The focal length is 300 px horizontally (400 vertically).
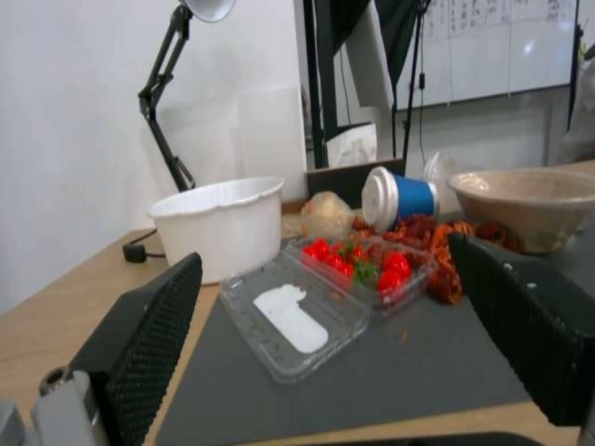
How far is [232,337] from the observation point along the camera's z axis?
1.059ft

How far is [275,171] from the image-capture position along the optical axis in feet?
2.469

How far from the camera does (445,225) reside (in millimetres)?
393

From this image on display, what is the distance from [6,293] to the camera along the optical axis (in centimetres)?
84.4

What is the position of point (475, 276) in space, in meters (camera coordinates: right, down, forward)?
(0.058, 0.012, 0.099)

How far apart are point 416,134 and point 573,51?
1242 mm

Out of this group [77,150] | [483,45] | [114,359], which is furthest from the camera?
[483,45]

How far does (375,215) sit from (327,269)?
7.11 inches

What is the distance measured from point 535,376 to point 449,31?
9.209ft

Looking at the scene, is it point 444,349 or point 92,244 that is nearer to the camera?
point 444,349

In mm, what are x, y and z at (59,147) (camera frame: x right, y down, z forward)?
(-629, -160, 772)

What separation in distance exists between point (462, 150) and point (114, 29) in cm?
295.7

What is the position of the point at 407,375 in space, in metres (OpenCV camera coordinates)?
(0.086, 0.088, 0.243)

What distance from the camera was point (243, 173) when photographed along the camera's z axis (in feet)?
2.583

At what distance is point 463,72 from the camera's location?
2.424m

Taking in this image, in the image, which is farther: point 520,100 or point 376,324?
point 520,100

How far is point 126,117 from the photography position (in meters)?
0.765

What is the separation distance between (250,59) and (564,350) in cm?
77.2

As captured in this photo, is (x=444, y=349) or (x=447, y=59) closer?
(x=444, y=349)

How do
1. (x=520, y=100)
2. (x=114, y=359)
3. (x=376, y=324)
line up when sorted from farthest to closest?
1. (x=520, y=100)
2. (x=376, y=324)
3. (x=114, y=359)

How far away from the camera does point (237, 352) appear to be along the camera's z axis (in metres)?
0.298

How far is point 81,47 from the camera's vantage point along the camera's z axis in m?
0.727

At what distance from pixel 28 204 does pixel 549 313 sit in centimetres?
107.9
